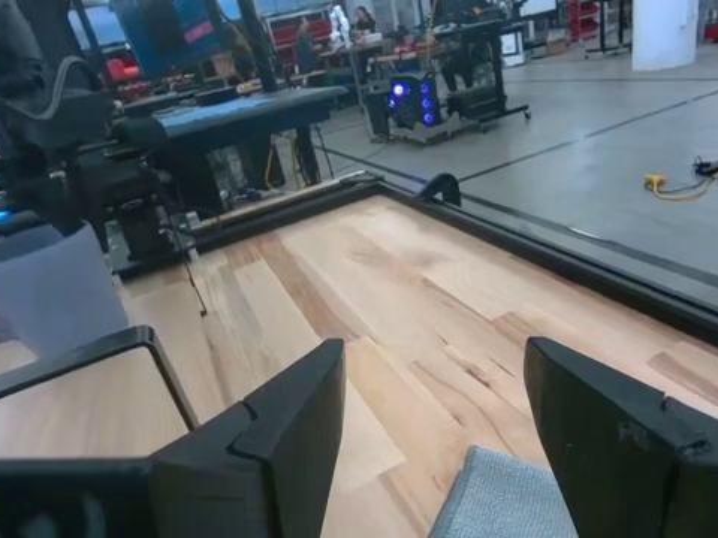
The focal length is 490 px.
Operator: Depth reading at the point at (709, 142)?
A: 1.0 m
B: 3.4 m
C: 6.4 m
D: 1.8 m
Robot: B
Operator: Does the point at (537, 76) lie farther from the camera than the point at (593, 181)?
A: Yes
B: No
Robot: A
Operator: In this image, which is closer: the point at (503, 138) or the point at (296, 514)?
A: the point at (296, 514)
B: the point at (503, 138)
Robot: A
